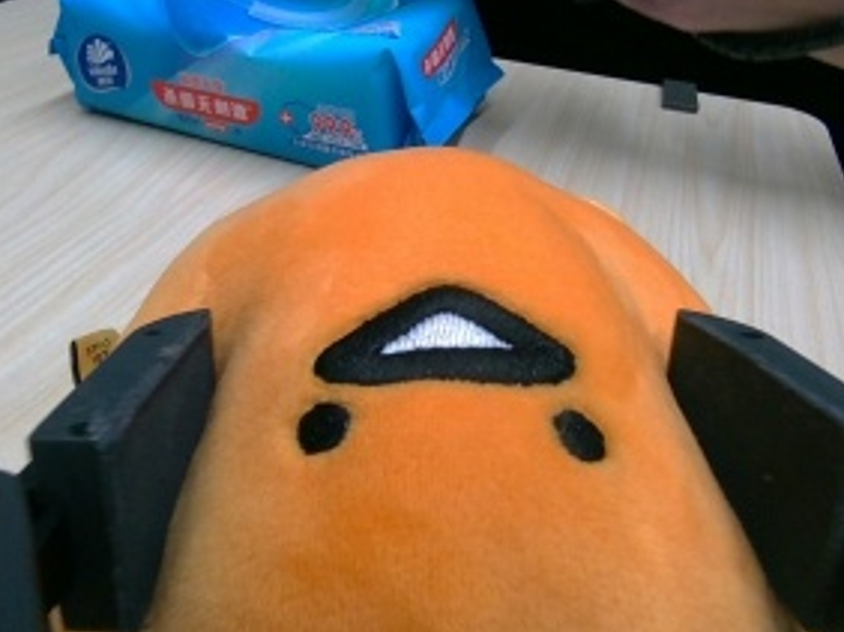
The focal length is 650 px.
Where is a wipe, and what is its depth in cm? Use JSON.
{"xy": [327, 70], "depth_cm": 27.6}
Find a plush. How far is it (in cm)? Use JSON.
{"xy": [450, 510], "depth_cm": 6.9}
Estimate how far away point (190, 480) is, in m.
0.080
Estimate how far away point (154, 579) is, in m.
0.073
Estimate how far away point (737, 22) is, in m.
0.301
